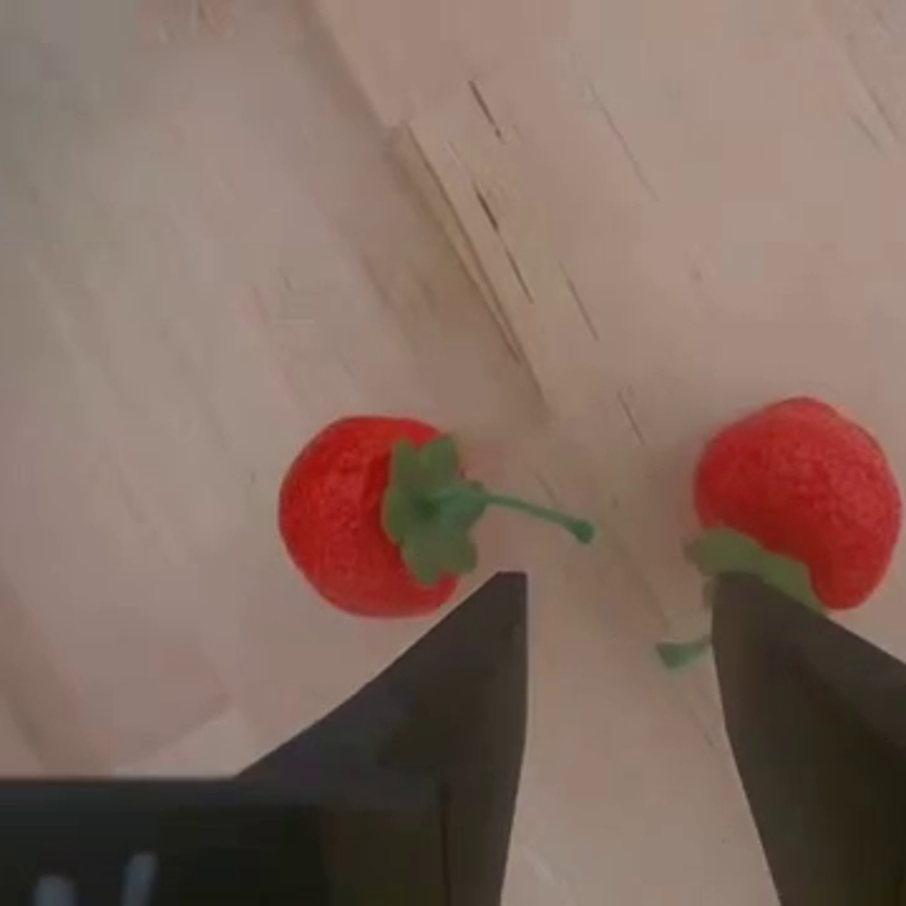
Right now, the red strawberry @ (x=378, y=514) is 0.055 m from the gripper tips.
